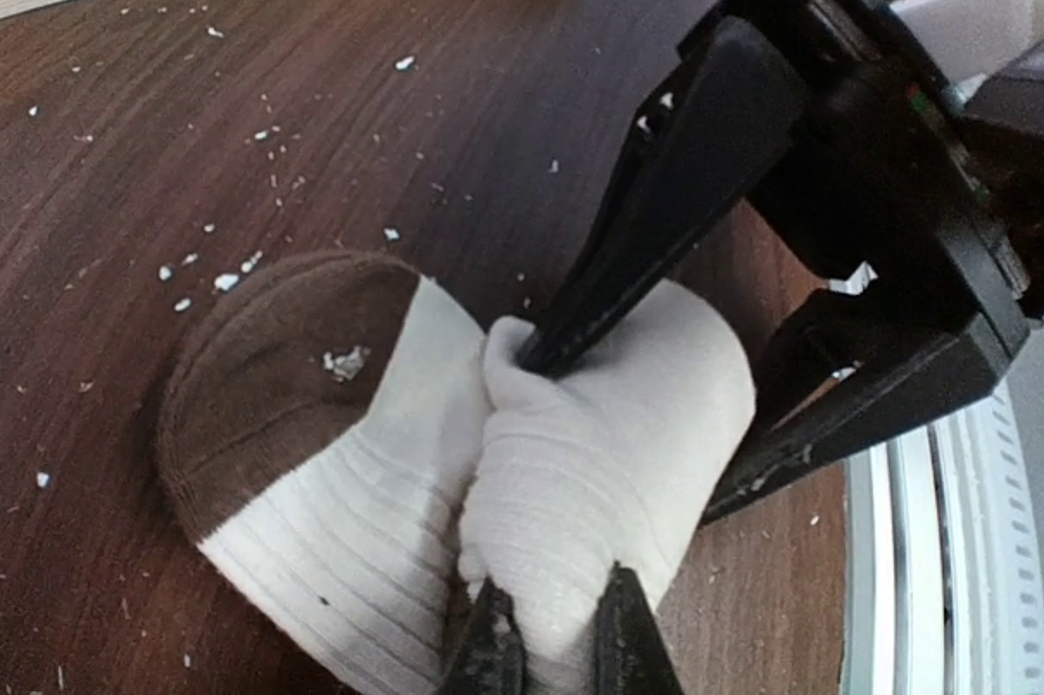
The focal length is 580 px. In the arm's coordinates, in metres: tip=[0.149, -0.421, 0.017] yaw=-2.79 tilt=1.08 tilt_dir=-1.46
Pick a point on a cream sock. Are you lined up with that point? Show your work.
Cream sock: at (591, 437)
Spot straight below the gripper: (559, 593)
Gap right in the picture ≈ -0.001 m
Gap up in the picture ≈ 0.025 m
Picture right, in the arm's axes = (cos(yaw), sin(yaw)) = (cos(-2.79), sin(-2.79)) = (-0.939, -0.344)
Picture up, in the arm's axes = (-sin(yaw), cos(yaw)) = (0.344, -0.939)
Move = gap right × picture right + gap up × picture up = -0.001 × (-0.939, -0.344) + 0.025 × (0.344, -0.939) = (0.010, -0.023) m
New position = tip + move = (0.149, -0.421) + (0.010, -0.023) = (0.159, -0.444) m
Length of the move = √(0.010² + (-0.023)²) = 0.025 m
Lined up (within 0.02 m)? 0.025 ≥ 0.02, so no
